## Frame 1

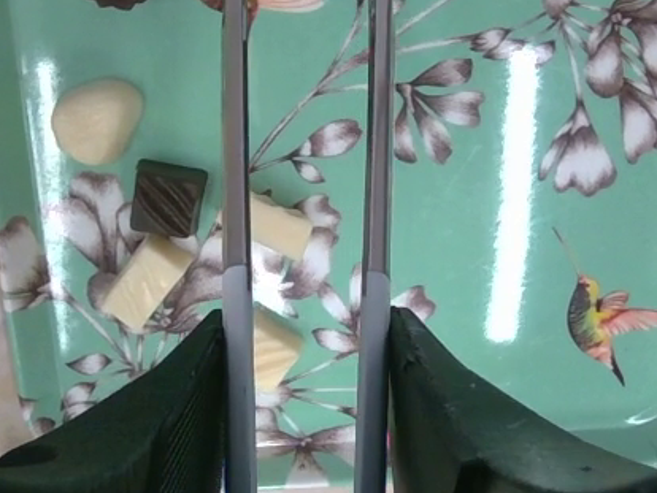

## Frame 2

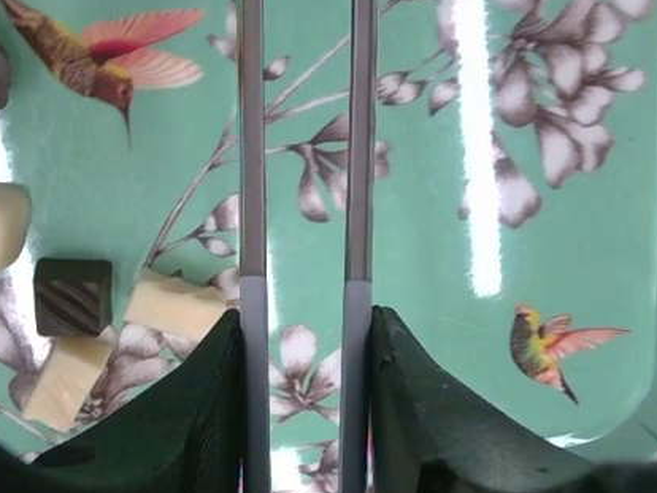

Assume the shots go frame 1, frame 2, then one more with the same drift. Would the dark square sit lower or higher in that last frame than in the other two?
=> Lower
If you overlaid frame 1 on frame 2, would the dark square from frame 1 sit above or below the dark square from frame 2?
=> Above
